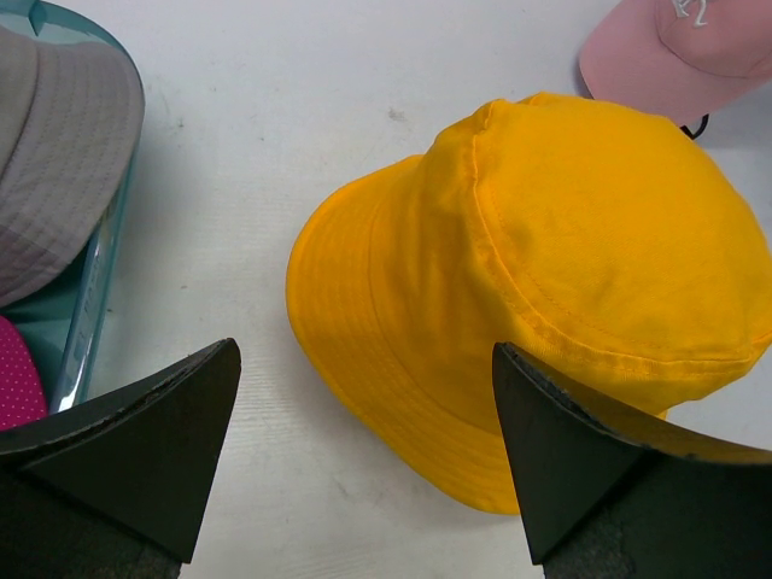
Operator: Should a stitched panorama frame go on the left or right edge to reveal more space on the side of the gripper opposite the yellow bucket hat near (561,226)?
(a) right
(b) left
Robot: (b)
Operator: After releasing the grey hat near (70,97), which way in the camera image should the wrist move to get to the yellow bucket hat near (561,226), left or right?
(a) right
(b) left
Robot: (a)
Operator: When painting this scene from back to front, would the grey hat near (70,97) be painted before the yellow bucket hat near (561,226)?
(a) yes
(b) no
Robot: (a)
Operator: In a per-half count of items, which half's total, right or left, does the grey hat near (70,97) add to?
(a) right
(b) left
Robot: (b)
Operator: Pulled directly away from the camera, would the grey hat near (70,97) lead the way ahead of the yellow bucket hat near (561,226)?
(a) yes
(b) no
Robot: (a)
